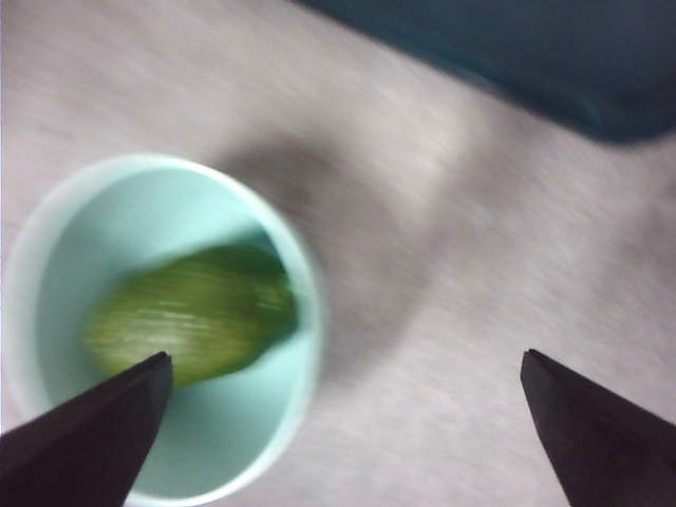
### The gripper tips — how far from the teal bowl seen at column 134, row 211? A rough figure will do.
12 centimeters, roughly.

